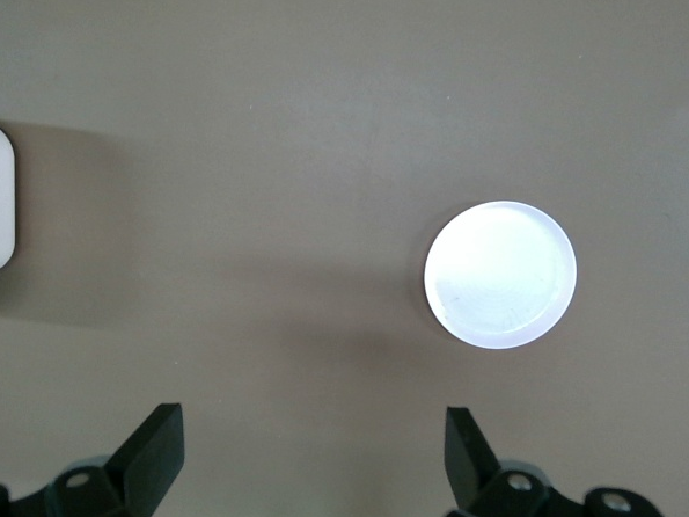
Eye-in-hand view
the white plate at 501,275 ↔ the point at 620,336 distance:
17.6 cm
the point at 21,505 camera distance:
10.6 cm
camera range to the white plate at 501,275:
56.2 cm
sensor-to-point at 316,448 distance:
61.5 cm
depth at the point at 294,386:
60.3 cm
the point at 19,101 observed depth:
56.1 cm
